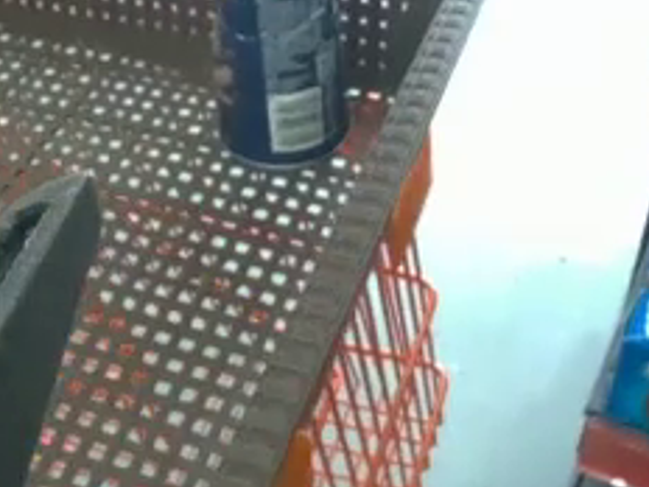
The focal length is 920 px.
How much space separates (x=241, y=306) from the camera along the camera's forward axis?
0.401m

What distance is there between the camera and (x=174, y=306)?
1.323 feet

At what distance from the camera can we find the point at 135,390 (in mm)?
379

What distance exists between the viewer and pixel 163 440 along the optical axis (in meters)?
0.363

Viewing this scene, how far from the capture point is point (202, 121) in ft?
1.564
